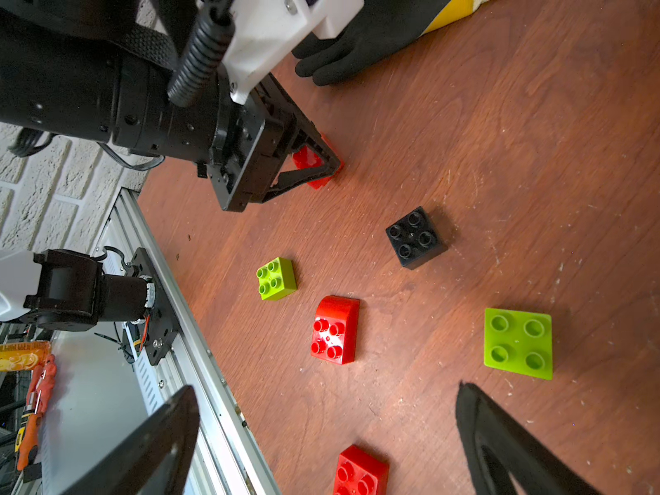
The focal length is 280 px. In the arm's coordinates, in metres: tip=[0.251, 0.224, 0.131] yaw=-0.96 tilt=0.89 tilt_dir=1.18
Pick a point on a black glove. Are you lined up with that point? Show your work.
Black glove: at (391, 23)
Where the gripper would land if lowered vertically: (427, 360)
Offset right in the image ≈ -0.006 m
Offset up in the image ≈ 0.262 m
Image right, in the arm's axes = (cos(yaw), sin(yaw)) = (cos(-0.96), sin(-0.96)) = (0.574, -0.819)
Image up, in the arm's axes = (-sin(yaw), cos(yaw)) = (0.819, 0.574)
Move = offset right × image right + offset up × image up = -0.006 × (0.574, -0.819) + 0.262 × (0.819, 0.574) = (0.211, 0.155) m
New position = tip + move = (0.251, 0.224) + (0.211, 0.155) = (0.462, 0.379) m
Distance to move = √(0.211² + 0.155²) = 0.262 m
Lined up (within 0.02 m)? 0.262 ≥ 0.02, so no
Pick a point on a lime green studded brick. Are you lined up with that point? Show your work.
Lime green studded brick: at (518, 332)
Where the gripper would land if lowered vertically: (427, 360)
Offset right in the image ≈ 0.056 m
Offset up in the image ≈ 0.021 m
Image right, in the arm's axes = (cos(yaw), sin(yaw)) = (cos(-0.96), sin(-0.96)) = (0.574, -0.819)
Image up, in the arm's axes = (-sin(yaw), cos(yaw)) = (0.819, 0.574)
Move = offset right × image right + offset up × image up = 0.056 × (0.574, -0.819) + 0.021 × (0.819, 0.574) = (0.049, -0.034) m
New position = tip + move = (0.251, 0.224) + (0.049, -0.034) = (0.300, 0.190) m
Distance to move = √(0.049² + (-0.034)²) = 0.060 m
Lined up (within 0.02 m)? 0.060 ≥ 0.02, so no
